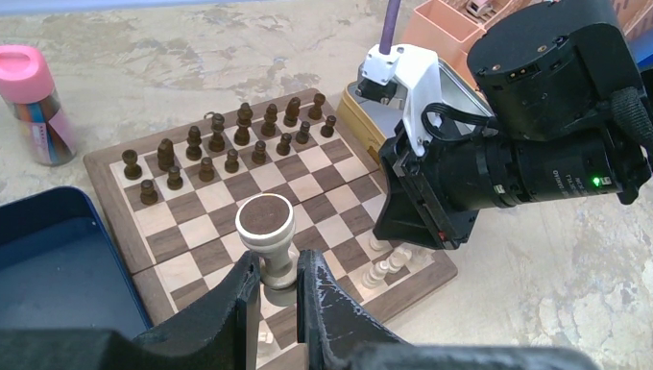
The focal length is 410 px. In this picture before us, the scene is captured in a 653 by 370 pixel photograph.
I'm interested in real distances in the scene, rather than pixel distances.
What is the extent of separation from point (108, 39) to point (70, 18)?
6.4cm

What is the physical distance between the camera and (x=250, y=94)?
0.54 m

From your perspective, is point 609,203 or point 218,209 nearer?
point 218,209

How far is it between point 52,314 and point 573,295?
0.54 m

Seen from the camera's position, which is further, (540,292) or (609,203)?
(609,203)

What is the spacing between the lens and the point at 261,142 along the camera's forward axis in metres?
0.43

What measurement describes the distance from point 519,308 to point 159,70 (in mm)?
515

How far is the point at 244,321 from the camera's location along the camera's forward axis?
8.9 cm

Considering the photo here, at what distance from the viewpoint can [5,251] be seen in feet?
1.16

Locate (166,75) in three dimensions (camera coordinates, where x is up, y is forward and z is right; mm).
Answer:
(140, 521, -206)

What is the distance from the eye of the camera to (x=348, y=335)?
0.247 feet

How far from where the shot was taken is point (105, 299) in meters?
0.35

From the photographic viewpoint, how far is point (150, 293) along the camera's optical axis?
0.34 meters

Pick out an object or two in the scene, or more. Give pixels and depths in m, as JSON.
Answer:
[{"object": "dark blue tray", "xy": [10, 263], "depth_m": 0.349}]

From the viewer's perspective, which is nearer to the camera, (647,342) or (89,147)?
(89,147)

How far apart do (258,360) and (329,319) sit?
286mm

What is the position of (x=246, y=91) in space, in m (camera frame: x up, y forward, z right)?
(0.122, 0.539, -0.106)

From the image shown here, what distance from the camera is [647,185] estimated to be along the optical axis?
2.079 ft
